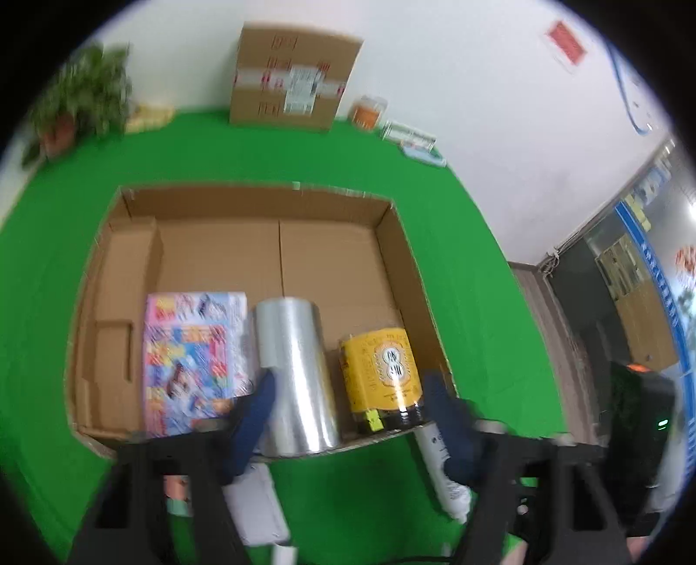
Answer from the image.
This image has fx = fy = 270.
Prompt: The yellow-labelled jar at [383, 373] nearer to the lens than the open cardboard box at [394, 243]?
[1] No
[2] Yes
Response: [2]

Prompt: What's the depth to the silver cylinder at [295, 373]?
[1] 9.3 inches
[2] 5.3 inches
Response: [1]

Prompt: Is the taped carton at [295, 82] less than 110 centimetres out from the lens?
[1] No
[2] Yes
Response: [2]

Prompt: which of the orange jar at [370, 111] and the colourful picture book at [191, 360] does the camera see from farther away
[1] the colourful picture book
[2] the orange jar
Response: [2]

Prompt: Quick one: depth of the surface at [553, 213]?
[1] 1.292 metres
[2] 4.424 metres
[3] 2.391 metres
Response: [1]

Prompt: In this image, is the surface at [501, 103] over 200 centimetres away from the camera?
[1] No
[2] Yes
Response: [1]

